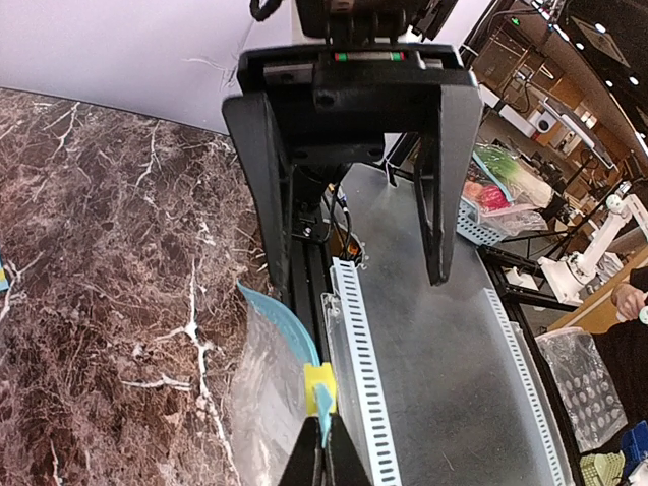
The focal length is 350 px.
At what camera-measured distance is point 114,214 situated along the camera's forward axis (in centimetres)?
40.5

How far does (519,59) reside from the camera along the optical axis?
3709 millimetres

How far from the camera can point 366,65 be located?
13.2 centimetres

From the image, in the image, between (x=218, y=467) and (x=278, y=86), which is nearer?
(x=278, y=86)

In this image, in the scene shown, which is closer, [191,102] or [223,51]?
[223,51]

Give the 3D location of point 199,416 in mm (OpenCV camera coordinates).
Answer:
(-121, 171, 299)

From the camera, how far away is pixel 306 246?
532 millimetres

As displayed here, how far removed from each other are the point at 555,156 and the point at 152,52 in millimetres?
4540

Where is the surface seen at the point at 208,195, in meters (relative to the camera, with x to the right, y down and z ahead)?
(-0.176, -0.072, 0.509)

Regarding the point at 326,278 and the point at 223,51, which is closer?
the point at 326,278

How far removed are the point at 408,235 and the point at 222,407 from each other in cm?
49.0

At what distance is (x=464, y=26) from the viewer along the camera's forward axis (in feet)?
1.87

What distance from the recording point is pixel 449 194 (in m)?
0.13

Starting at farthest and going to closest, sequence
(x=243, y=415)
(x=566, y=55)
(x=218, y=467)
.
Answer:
(x=566, y=55)
(x=243, y=415)
(x=218, y=467)

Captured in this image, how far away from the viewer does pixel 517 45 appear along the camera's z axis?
3.61 m

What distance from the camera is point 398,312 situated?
52.2cm

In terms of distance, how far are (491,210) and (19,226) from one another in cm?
82.9

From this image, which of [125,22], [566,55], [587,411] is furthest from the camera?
[566,55]

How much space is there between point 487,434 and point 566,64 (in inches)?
210.18

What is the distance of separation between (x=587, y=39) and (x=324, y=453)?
5674 mm

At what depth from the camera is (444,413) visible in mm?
428

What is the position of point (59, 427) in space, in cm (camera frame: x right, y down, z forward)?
(-23.9, 16.8, 22.1)

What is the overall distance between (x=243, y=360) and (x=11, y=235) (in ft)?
1.08
